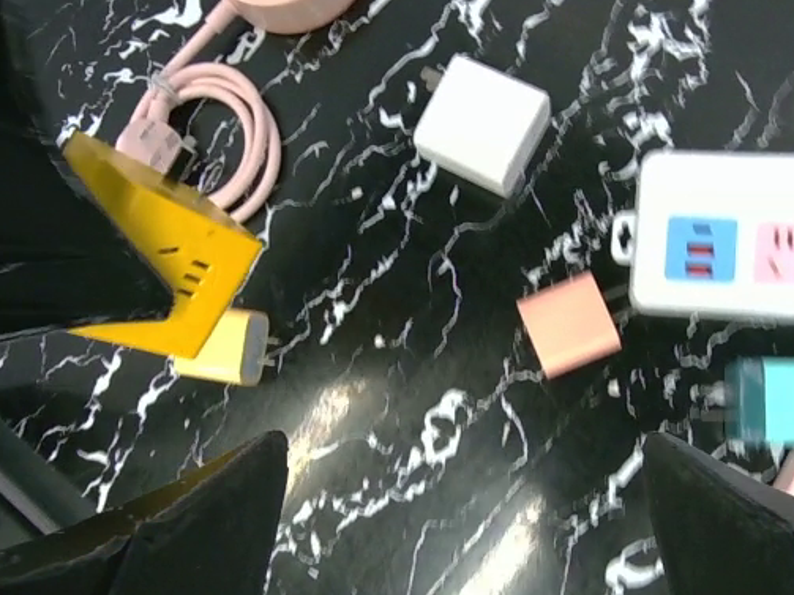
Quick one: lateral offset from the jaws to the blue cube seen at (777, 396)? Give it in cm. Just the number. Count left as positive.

-15.2

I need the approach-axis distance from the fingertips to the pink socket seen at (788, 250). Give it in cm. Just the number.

15.6

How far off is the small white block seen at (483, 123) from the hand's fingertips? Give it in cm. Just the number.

23.0

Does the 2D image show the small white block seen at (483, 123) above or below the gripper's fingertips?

above

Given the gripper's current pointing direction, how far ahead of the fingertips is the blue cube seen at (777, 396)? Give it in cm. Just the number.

10.1

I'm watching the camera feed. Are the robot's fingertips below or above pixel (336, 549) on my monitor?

above

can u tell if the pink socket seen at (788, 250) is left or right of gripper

right

